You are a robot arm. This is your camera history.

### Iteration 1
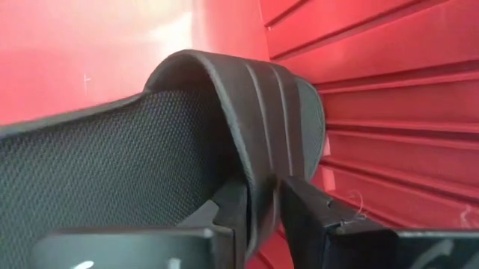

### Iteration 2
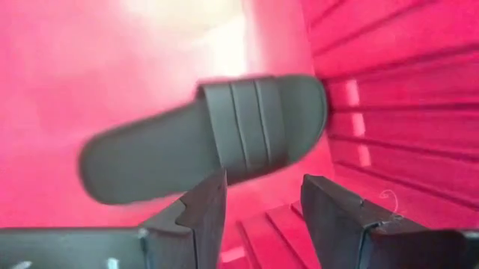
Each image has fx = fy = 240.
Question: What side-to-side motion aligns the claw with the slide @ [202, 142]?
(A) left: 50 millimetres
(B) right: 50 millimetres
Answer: A

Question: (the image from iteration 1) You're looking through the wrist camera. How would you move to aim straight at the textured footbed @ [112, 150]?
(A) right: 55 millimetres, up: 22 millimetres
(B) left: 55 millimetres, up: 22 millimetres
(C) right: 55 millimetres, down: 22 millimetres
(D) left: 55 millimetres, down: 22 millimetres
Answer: B

